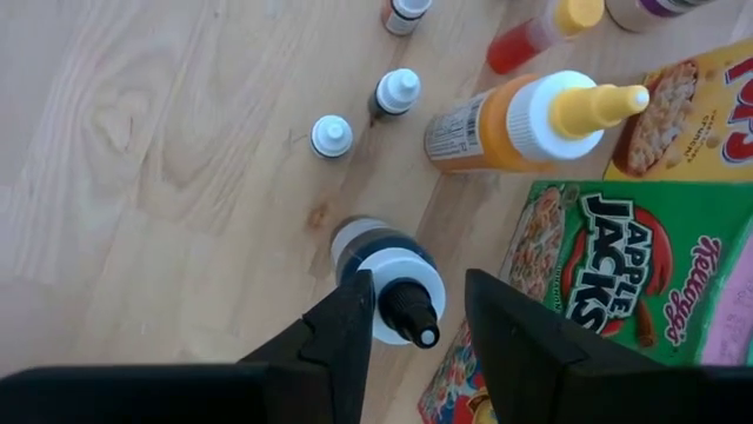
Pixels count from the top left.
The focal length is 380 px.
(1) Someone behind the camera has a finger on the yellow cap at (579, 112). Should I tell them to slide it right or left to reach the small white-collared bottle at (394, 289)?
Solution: Left
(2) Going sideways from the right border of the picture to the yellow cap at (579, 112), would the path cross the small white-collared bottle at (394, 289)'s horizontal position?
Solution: No
